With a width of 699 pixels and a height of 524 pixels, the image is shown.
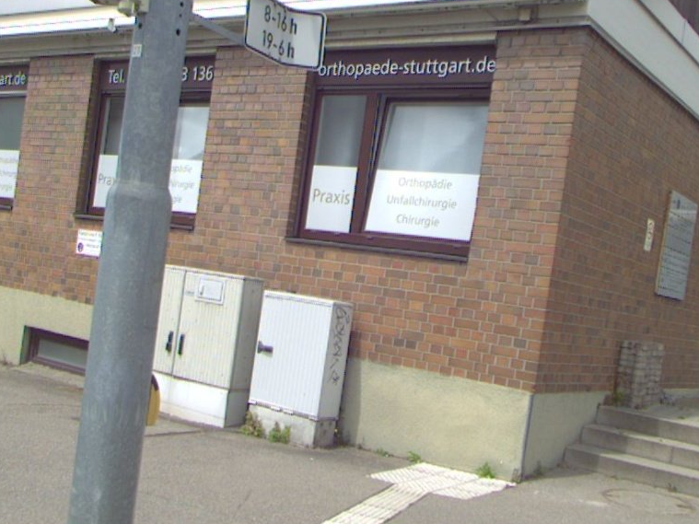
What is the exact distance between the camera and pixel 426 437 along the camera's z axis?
769 centimetres

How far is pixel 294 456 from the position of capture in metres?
7.61

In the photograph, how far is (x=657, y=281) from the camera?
9.38m

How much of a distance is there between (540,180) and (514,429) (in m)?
1.93

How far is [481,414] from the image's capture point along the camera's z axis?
7.44m

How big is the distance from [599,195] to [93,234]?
5.74 m

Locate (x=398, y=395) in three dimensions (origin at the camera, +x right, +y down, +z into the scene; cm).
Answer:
(43, 113, 792)

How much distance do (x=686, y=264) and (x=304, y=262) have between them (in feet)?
14.3

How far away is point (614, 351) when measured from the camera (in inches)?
337

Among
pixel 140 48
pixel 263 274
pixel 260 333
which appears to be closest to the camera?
pixel 140 48

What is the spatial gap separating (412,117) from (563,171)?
1.93 meters

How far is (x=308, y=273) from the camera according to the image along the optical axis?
8.62 m

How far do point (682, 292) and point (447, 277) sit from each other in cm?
362

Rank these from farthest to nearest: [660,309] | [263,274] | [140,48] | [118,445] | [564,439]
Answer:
1. [660,309]
2. [263,274]
3. [564,439]
4. [118,445]
5. [140,48]

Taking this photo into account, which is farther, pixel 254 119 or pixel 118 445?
pixel 254 119

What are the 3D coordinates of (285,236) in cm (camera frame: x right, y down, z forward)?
(-63, -23, 882)

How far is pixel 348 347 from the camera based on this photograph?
8099 millimetres

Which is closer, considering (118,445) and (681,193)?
(118,445)

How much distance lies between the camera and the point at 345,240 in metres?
8.59

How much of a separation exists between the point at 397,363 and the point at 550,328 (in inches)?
55.4

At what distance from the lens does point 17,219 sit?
11.4 metres

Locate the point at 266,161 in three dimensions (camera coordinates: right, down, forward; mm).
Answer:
(-824, -953, 9047)
